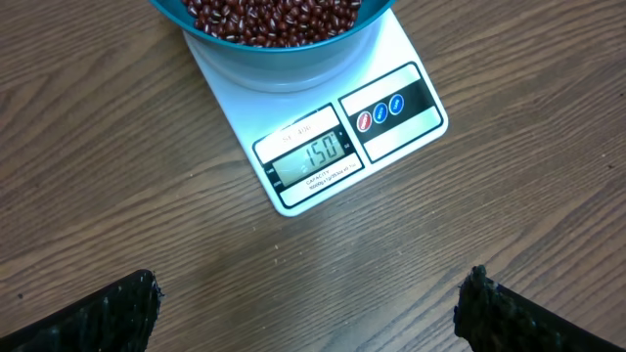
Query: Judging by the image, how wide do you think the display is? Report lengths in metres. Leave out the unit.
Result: 0.020
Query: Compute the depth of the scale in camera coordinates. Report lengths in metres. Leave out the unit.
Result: 0.237
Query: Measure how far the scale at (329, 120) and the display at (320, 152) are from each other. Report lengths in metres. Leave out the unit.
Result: 0.024
